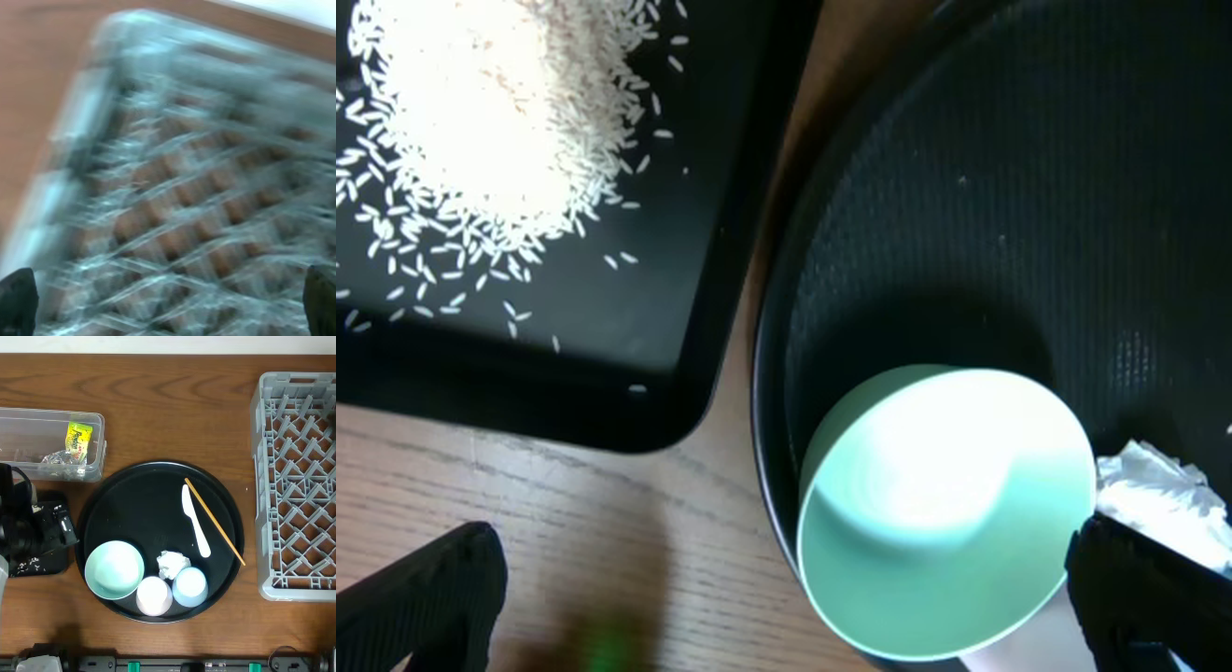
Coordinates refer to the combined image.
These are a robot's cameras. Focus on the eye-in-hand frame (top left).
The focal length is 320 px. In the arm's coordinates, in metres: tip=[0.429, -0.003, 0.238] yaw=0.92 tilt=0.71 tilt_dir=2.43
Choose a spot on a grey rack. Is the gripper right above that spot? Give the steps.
Grey rack: pixel (231, 197)
Going straight down, the gripper lands at: (157, 276)
Offset right in the picture ≈ 0.079 m
Offset up in the picture ≈ 0.080 m
Picture right, in the arm's axes = (cos(yaw), sin(yaw)) = (cos(0.92), sin(0.92)) = (0.606, 0.796)
Picture up, in the arm's axes = (-sin(yaw), cos(yaw)) = (-0.796, 0.606)
Move = offset right × picture right + offset up × picture up = 0.079 × (0.606, 0.796) + 0.080 × (-0.796, 0.606) = (-0.016, 0.111) m
Target = tip + move = (0.429, -0.003) + (-0.016, 0.111) = (0.413, 0.108) m
Length of the move = √((-0.016)² + 0.111²) = 0.112 m
Lined up (within 0.02 m)? 0.112 ≥ 0.02, so no
